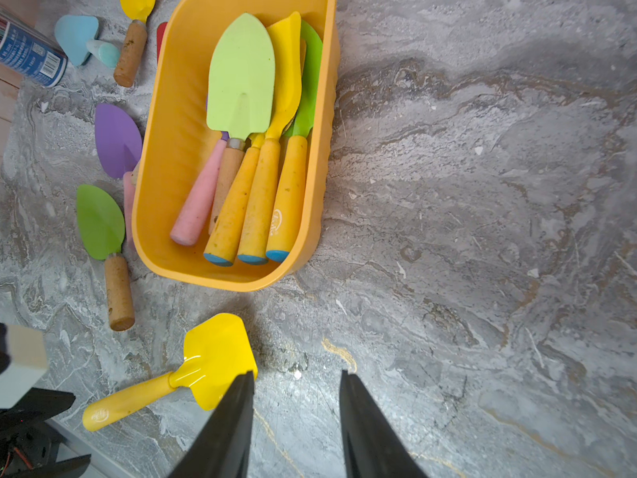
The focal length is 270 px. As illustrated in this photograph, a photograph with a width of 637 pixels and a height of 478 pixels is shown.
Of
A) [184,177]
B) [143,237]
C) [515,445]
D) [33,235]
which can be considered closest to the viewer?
[515,445]

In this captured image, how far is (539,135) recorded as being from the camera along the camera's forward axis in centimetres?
19.7

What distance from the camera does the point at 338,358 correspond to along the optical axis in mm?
221

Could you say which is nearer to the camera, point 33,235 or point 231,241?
point 231,241

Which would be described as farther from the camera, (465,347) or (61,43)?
(61,43)

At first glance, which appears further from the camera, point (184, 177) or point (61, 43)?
point (61, 43)

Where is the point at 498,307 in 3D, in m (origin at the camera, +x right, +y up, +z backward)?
(0.122, -0.043, -0.193)

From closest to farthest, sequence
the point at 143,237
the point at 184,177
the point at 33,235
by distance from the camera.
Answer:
the point at 143,237
the point at 184,177
the point at 33,235

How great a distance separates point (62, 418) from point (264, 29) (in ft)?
1.56

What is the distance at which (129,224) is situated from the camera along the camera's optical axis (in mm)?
269

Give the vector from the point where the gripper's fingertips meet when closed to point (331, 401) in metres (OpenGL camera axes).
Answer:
(0.016, -0.072, -0.123)

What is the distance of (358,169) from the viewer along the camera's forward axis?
234 millimetres

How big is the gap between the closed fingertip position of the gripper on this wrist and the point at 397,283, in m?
0.14

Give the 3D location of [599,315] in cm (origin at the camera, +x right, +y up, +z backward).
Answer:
(17.1, -4.3, -17.7)

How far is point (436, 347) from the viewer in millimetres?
201

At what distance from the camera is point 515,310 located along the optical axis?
7.48 inches

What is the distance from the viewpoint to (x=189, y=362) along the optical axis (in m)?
0.26

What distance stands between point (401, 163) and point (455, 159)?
3.8 cm

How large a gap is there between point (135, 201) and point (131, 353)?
0.572 ft

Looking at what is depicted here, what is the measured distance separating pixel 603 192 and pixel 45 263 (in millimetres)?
606

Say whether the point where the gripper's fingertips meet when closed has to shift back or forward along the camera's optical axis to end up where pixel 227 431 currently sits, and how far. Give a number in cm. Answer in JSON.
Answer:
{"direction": "back", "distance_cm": 2.9}

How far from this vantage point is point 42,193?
1.252 feet

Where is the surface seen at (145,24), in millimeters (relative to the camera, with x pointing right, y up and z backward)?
(-241, 278, -350)

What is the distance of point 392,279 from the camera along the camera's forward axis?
0.21 metres

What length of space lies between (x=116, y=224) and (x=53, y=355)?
191 millimetres

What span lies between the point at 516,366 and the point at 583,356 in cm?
3.5

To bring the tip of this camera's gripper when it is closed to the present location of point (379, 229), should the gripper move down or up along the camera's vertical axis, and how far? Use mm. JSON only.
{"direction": "up", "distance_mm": 57}
